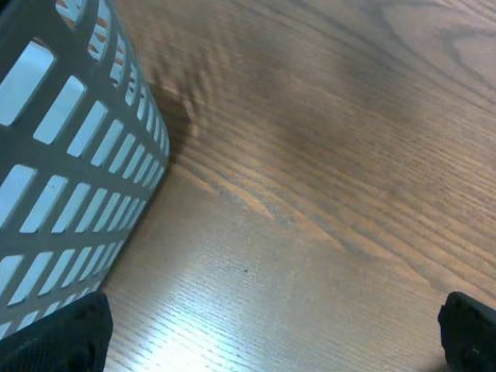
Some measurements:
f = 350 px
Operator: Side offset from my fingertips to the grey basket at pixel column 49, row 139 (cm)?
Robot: 8.1 cm to the left.
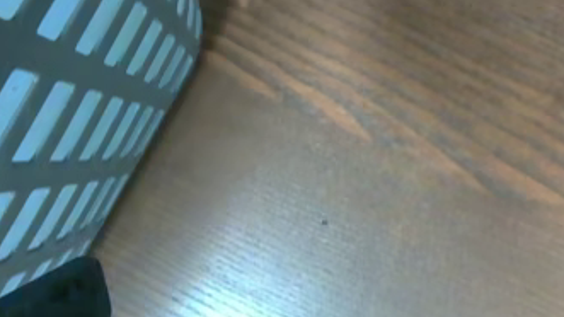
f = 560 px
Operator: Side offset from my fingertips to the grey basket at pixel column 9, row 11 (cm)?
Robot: 8.0 cm to the left.
